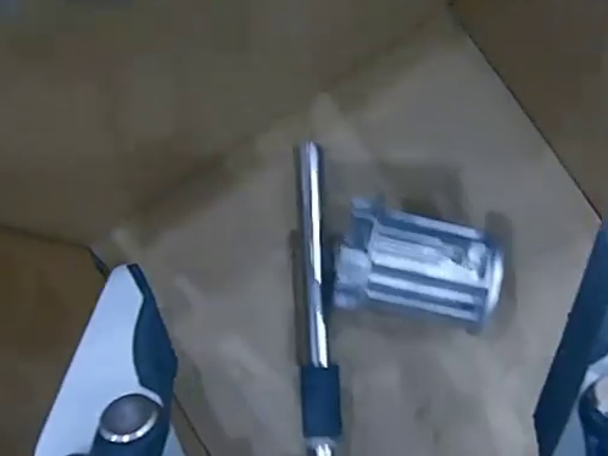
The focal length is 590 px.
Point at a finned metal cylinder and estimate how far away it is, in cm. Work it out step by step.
Position in the image: (399, 262)
Edges: (336, 250), (502, 278)
Size in pixels = sqrt((502 - 336)^2 + (278 - 250)^2) = 168 px
True size ≈ 7.1 cm
Depth = focal length * true size / size in pixels = 590 * 7.1 / 168 = 24.9 cm
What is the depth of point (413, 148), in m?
0.294
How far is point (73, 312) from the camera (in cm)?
25.3
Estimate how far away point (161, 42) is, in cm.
19.9
